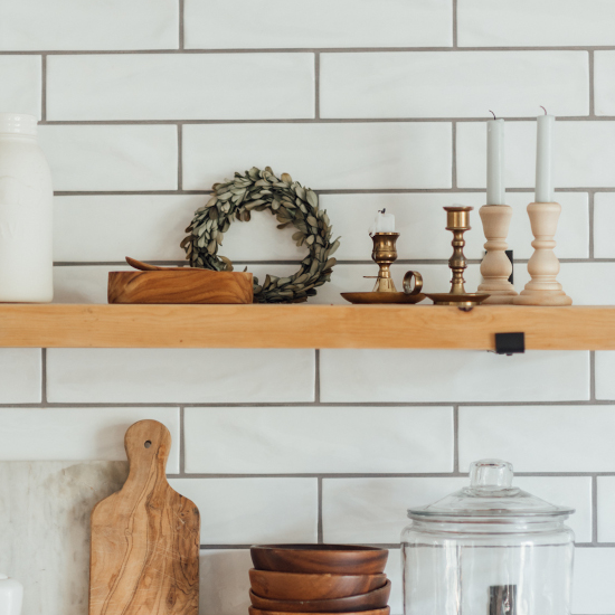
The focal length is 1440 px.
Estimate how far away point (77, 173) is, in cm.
168.9
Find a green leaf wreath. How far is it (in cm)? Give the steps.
Location: (287, 216)
Edges: (205, 204), (334, 262)
Apparent size = √((334 − 205)² + (262 − 204)²) = 141 px
True size ≈ 16.3 cm
Depth = focal length × true size ÷ apparent size = 1440 × 16.3 ÷ 141 = 166.5 cm
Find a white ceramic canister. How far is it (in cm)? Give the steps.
Location: (3, 214)
Edges: (3, 113), (3, 299)
Apparent size = 299 − 113 = 186 px
True size ≈ 20.1 cm
Depth = focal length × true size ÷ apparent size = 1440 × 20.1 ÷ 186 = 155.6 cm
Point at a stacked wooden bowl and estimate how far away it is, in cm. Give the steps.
Location: (319, 598)
Edges: (249, 595), (388, 601)
Apparent size = √((388 − 249)² + (601 − 595)²) = 139 px
True size ≈ 15.0 cm
Depth = focal length × true size ÷ apparent size = 1440 × 15.0 ÷ 139 = 155.4 cm
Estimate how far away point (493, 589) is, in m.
1.587
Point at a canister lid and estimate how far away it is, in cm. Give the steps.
Location: (490, 498)
Edges: (408, 509), (573, 508)
Apparent size = √((573 − 408)² + (509 − 508)²) = 165 px
True size ≈ 18.1 cm
Depth = focal length × true size ÷ apparent size = 1440 × 18.1 ÷ 165 = 158.0 cm
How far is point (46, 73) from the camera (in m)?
1.685
